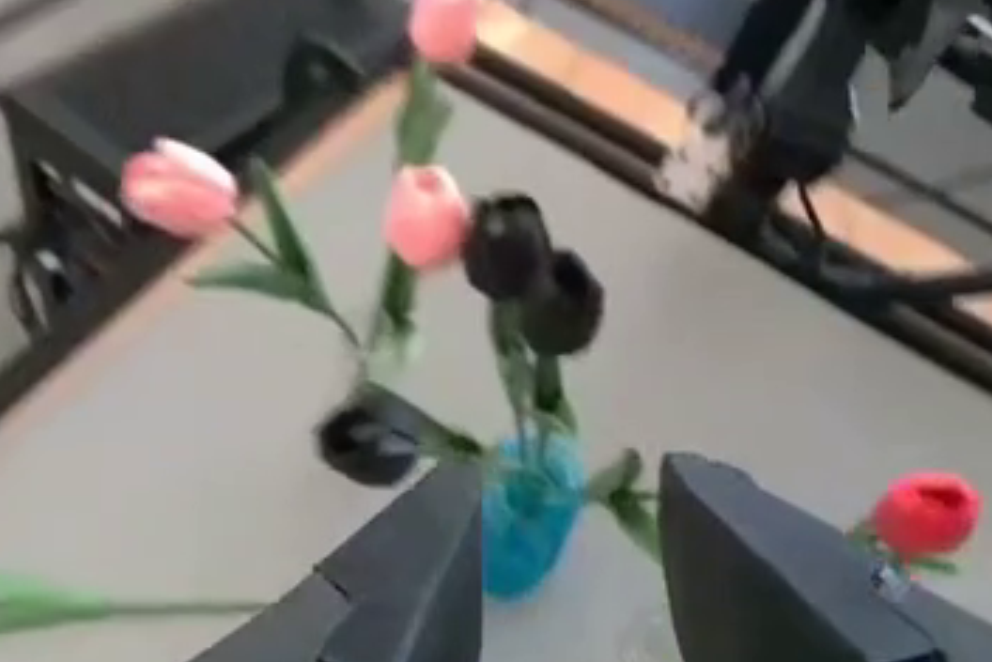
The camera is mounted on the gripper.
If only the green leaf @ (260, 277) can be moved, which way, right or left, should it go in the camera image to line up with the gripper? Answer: Right
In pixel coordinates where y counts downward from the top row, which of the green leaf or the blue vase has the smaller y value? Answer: The green leaf
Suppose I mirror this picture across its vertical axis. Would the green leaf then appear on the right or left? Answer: Right
